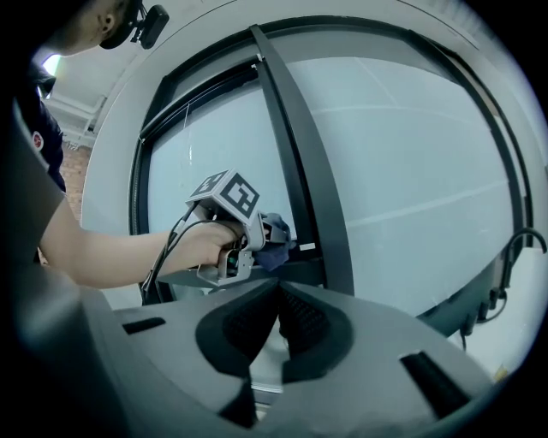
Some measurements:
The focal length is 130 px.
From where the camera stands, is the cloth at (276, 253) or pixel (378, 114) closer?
The cloth at (276, 253) is closer.
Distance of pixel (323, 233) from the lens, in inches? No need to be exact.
It's roughly 10 inches from the lens.
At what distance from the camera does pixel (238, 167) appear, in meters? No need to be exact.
Maybe 0.42 meters.
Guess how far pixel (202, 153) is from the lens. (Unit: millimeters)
The camera is 468 millimeters from pixel (202, 153).
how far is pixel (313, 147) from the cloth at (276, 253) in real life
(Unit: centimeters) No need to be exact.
Estimated: 25 centimeters.
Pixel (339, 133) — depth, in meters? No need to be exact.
Somewhere near 0.33 meters.
